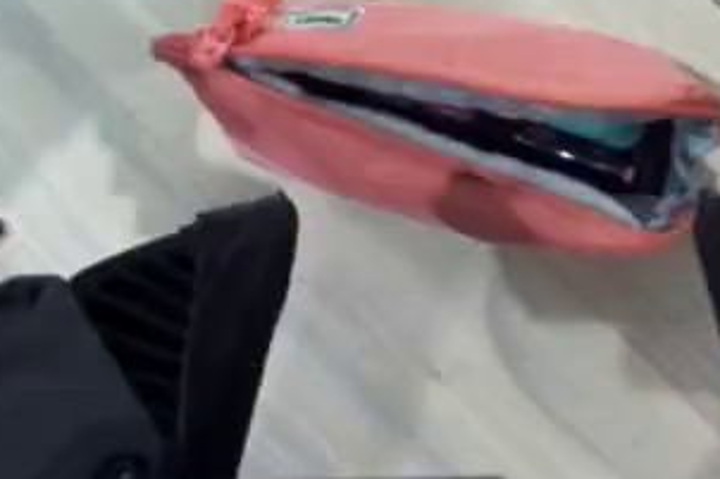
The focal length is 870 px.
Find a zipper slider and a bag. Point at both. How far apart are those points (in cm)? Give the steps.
Zipper slider: at (249, 8), depth ≈ 32.2 cm
Bag: at (513, 129), depth ≈ 32.3 cm
Gap across the image ≈ 10.8 cm
Depth gap = 32.3 - 32.2 = 0.1 cm
Distance = √(gap across the image² + depth gap²) = √(10.8² + 0.1²) = 10.8 cm
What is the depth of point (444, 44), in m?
0.327
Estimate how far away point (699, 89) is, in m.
0.322
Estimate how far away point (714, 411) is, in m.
0.378
